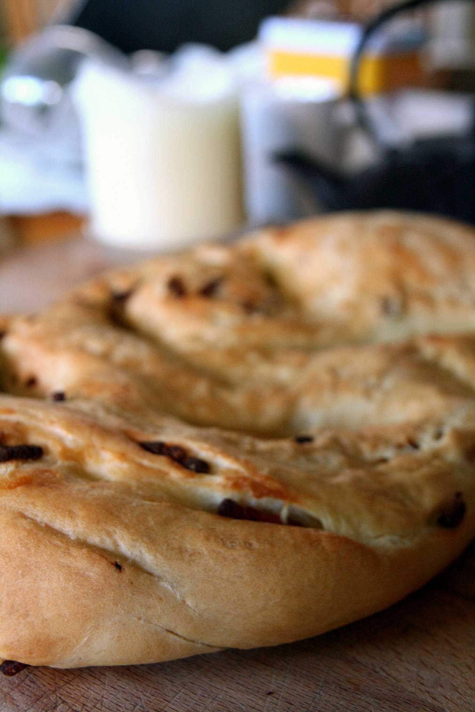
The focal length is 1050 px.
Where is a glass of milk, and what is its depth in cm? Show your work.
Position in the image: (161, 152)
Edge pixels: (155, 75), (168, 247)
Apparent span = √((168 − 155)² + (247 − 75)²) = 172 px
Actual span ≈ 10.5 cm
Distance from the camera = focal length × actual span ÷ apparent span = 1050 × 10.5 ÷ 172 = 64.1 cm
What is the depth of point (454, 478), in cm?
42.2
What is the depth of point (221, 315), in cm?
49.0
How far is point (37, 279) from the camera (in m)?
0.603
